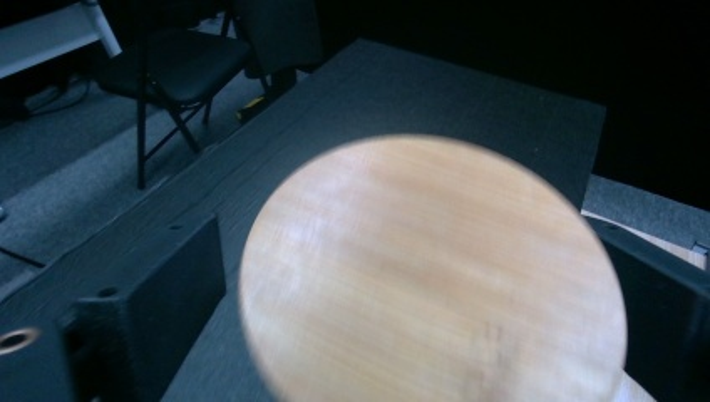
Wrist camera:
Q: What's the z-distance of the surface at <29, 29> from the camera? (Unit: meters) Answer in a sentence.
A: The depth is 1.54 meters.
Q: From the camera, how far is the surface at <154, 61>? (Unit: meters) Tell me briefly.
A: Approximately 1.18 meters.
Q: closer one? the surface at <101, 181> / the surface at <57, 71>
Tell me briefly.
A: Going with the surface at <101, 181>.
Q: please estimate depth for the surface at <36, 198>
(Unit: meters) Answer in a sentence.
A: Its depth is about 1.37 meters.
Q: So is the surface at <36, 116> further from the camera than 4 meters, would you say? Reply YES or NO.
A: NO
Q: What depth does the camera see the surface at <111, 131> at? (Unit: meters) Tell me briefly.
A: Depth: 1.65 meters.
Q: Estimate the true distance between the surface at <101, 181> and the surface at <36, 198>. (Unit: meters) Answer in a sentence.
A: The distance is about 0.23 meters.
